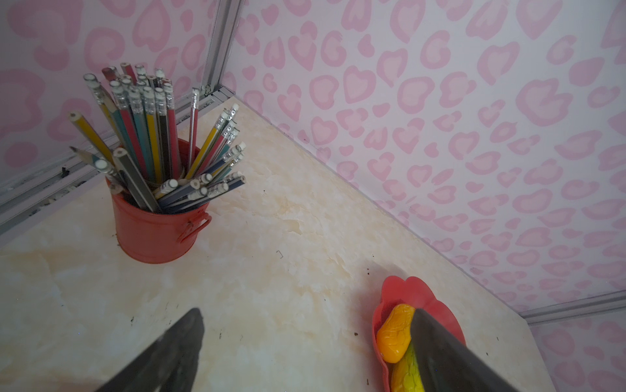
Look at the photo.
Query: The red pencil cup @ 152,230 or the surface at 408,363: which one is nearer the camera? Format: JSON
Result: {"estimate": "red pencil cup @ 152,230"}
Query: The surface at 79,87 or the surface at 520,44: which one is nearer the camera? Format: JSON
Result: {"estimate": "surface at 79,87"}
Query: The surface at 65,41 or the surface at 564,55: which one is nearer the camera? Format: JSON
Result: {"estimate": "surface at 65,41"}
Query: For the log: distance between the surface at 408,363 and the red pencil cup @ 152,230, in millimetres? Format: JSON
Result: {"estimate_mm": 392}
